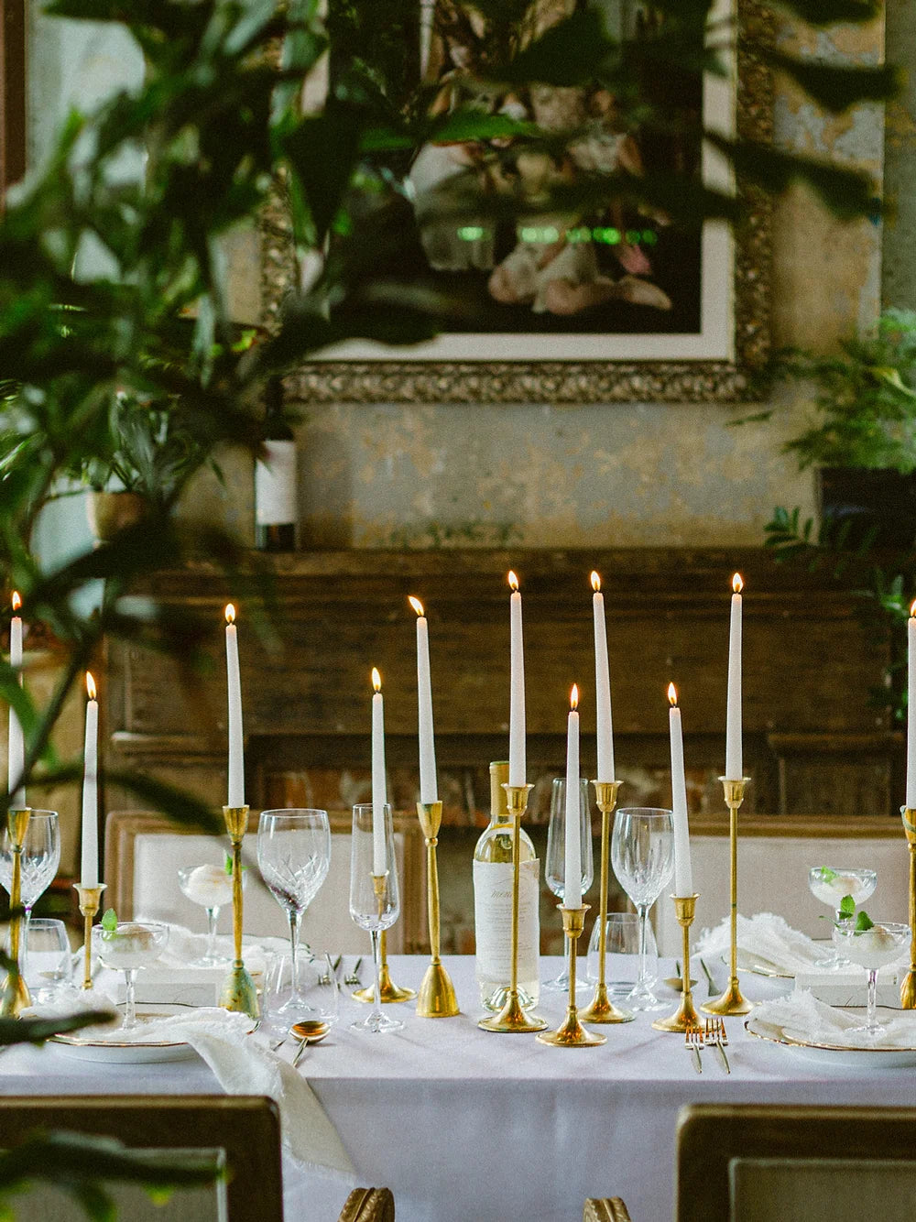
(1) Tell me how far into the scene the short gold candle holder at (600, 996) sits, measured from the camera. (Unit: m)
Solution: 2.50 m
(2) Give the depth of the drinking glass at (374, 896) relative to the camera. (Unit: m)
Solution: 2.53 m
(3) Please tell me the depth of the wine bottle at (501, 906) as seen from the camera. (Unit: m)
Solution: 2.51 m
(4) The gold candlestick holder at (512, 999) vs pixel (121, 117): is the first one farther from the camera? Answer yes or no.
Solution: Yes
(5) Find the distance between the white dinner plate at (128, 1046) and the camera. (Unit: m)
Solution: 2.30 m
